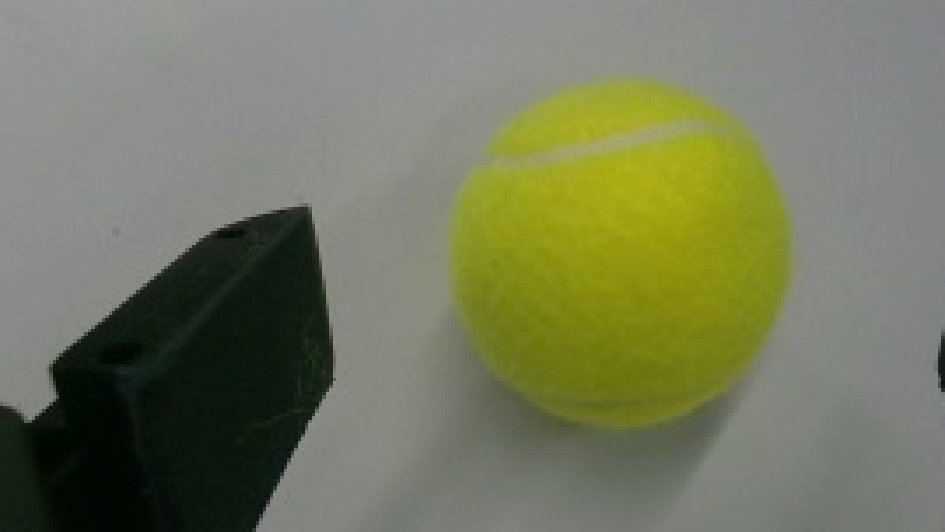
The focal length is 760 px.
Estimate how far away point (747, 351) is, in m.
0.139
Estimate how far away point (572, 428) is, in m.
0.170
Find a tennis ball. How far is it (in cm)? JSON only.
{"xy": [621, 253], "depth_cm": 12.1}
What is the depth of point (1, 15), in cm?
18.5
